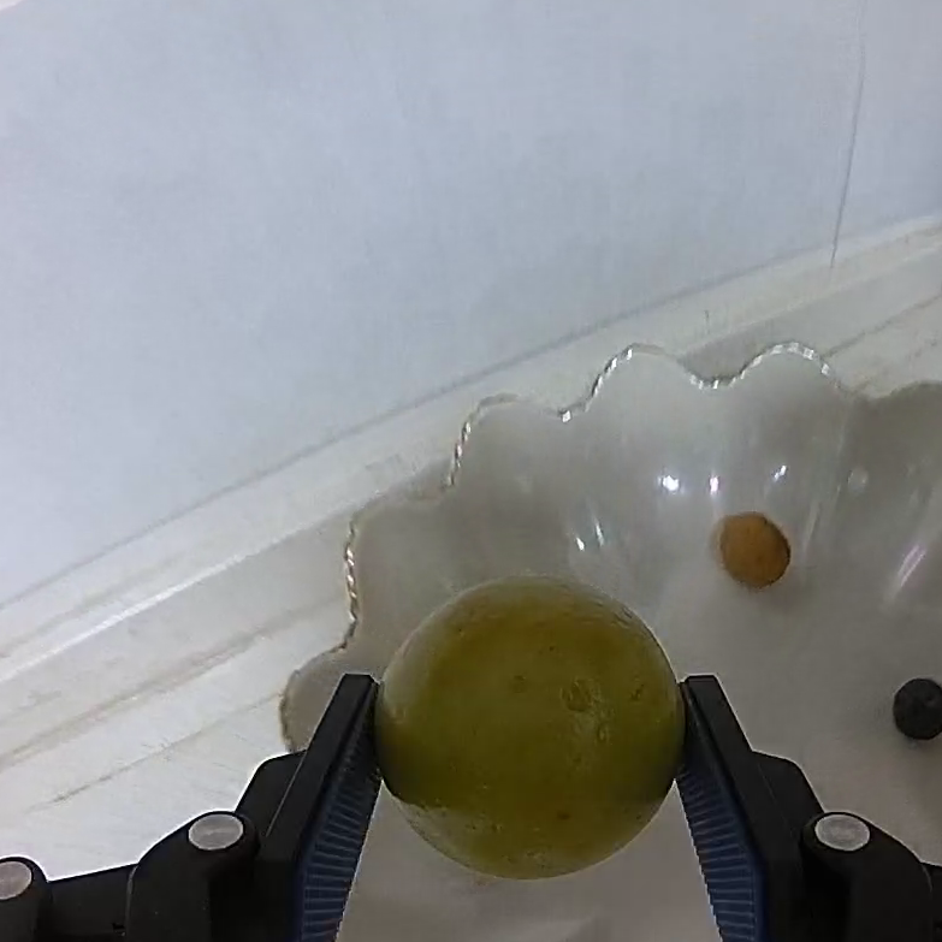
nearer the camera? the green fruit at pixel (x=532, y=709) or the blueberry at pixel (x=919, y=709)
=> The green fruit sits closer.
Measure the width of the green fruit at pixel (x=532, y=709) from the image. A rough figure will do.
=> I'd put it at 0.04 metres.
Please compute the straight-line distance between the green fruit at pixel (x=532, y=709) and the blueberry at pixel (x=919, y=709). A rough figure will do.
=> That's roughly 0.19 metres.
